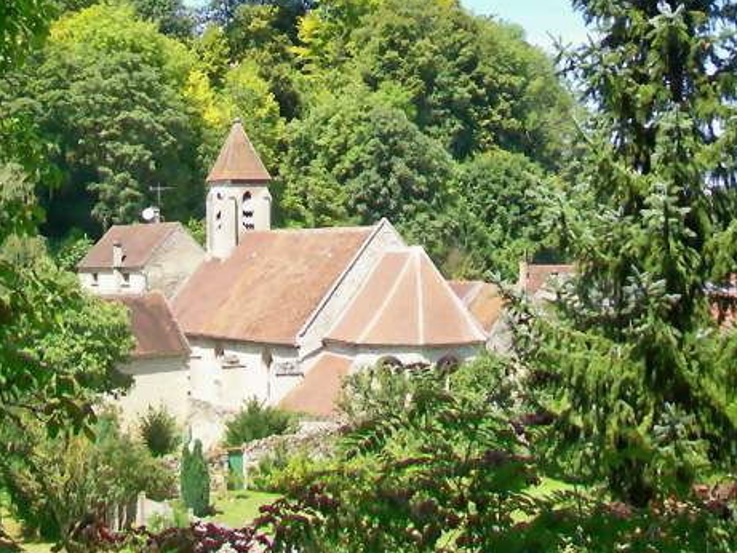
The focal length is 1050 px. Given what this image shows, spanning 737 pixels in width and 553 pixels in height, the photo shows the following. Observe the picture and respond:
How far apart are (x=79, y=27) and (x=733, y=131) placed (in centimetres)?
4916

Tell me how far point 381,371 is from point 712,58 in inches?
619

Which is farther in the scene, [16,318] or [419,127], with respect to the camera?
[419,127]

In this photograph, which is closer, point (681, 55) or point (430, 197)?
point (681, 55)

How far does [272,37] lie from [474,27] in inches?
519

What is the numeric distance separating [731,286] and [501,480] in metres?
7.18

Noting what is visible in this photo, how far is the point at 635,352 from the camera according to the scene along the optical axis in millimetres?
11153

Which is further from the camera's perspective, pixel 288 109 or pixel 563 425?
pixel 288 109

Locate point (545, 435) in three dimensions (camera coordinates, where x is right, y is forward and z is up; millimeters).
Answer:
(1609, 9659, -1444)

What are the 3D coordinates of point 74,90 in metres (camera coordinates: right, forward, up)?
(-14.38, 50.39, 9.11)

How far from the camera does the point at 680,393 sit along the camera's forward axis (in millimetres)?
11507

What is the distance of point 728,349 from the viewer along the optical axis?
11.3 metres

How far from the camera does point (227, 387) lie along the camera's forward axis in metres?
34.5

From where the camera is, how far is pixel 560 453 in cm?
1034

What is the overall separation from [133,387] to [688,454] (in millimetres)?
23052

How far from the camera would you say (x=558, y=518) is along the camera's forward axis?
5401mm

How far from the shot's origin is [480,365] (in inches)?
1124

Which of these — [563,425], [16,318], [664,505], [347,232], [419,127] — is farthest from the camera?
[419,127]

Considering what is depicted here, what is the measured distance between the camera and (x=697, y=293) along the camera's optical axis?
1182cm

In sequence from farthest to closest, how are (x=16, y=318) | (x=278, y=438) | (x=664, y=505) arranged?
(x=278, y=438)
(x=664, y=505)
(x=16, y=318)

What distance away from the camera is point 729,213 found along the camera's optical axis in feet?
39.7

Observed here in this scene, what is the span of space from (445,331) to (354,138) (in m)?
23.7

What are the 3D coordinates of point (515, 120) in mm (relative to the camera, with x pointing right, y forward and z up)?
(8776, 62972, 9324)
